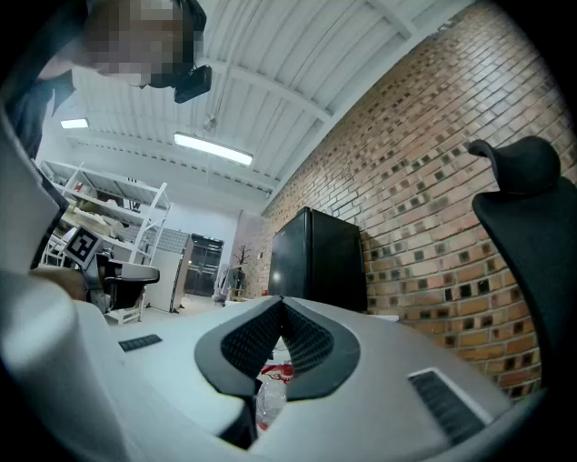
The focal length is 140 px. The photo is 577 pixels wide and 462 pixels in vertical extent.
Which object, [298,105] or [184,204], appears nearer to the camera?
[298,105]

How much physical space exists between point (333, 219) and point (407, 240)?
362 millimetres

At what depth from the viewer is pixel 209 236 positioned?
3.559 m

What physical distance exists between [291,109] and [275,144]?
52.4cm

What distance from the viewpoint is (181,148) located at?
1826 millimetres

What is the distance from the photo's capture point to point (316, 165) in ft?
4.277

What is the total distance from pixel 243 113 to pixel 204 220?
3.113 meters

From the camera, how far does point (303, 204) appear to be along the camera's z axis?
1.373 meters

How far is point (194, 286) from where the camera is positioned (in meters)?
3.560

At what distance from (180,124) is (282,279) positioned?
8.002 feet

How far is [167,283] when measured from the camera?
2.189 metres

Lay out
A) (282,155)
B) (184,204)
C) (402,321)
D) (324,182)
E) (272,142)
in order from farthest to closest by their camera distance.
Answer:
(184,204) > (282,155) > (272,142) > (324,182) > (402,321)

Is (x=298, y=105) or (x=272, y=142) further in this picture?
(x=272, y=142)

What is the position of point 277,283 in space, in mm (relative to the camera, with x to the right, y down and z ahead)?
(-56, 266, 673)

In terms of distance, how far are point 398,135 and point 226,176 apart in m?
2.594

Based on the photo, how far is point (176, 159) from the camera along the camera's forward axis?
1990 mm

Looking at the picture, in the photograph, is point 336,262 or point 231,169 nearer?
point 336,262

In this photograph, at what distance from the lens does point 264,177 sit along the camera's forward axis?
7.450 feet

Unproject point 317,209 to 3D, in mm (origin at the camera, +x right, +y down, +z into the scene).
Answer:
(248, -183, 1148)

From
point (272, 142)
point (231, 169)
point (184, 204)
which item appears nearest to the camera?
point (272, 142)

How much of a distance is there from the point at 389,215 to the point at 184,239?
3.289m

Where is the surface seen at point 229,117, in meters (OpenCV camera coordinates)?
(-0.755, -1.442, 1.374)

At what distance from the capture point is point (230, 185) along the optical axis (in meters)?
2.382
